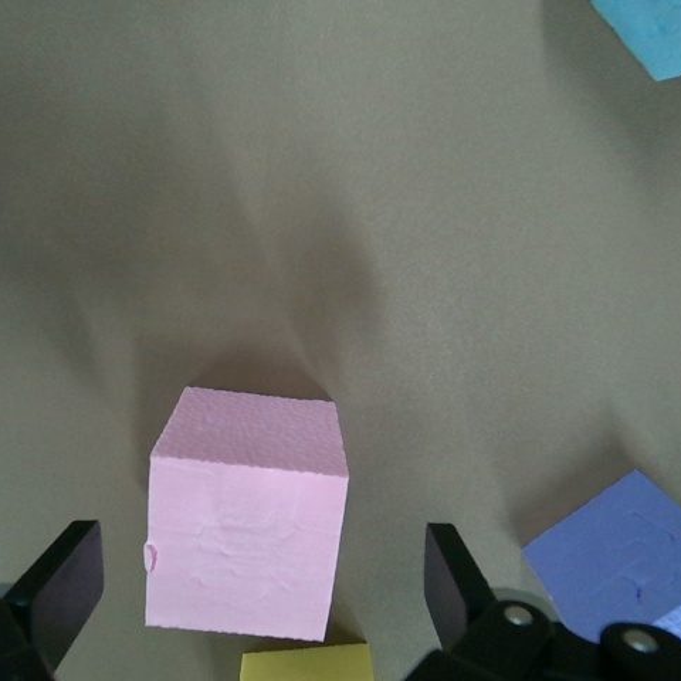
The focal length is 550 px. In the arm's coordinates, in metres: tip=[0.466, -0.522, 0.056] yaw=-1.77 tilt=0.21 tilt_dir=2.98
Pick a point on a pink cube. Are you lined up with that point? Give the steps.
Pink cube: pixel (247, 518)
Going straight down, the gripper lands at: (263, 551)
Offset right in the picture ≈ -0.005 m
Offset up in the picture ≈ 0.012 m
Picture right, in the arm's axes = (cos(yaw), sin(yaw)) = (cos(-1.77), sin(-1.77)) = (-0.198, -0.980)
Picture up, in the arm's axes = (-sin(yaw), cos(yaw)) = (0.980, -0.198)
Move = offset right * picture right + offset up * picture up = -0.005 * (-0.198, -0.980) + 0.012 * (0.980, -0.198) = (0.013, 0.003) m
Target = tip + move = (0.466, -0.522) + (0.013, 0.003) = (0.479, -0.519) m
Distance to move = sqrt(0.013^2 + 0.003^2) = 0.013 m
Lined up (within 0.02 m)? 0.013 < 0.02, so yes
